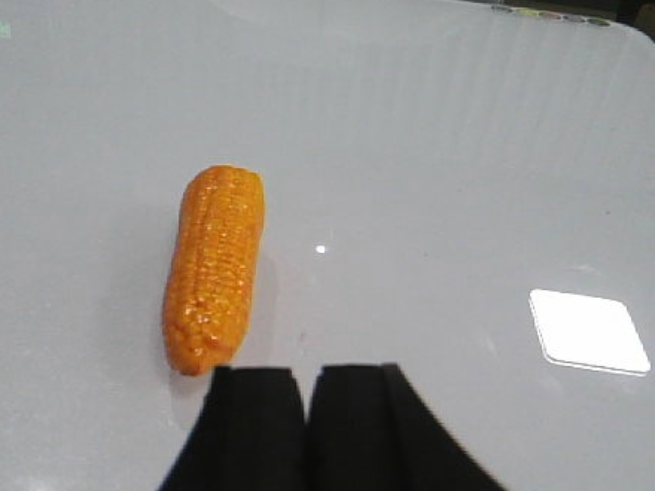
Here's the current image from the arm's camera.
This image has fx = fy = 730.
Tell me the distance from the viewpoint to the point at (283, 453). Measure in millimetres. Roughly 91 millimetres.
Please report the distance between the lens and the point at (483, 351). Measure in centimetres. Roughly 36.4 centimetres.
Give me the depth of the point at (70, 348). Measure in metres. Roughly 0.322 metres.
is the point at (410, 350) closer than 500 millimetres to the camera Yes.
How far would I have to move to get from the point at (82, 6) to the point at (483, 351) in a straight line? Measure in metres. Roughly 0.515 metres.
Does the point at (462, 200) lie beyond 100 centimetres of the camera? No.
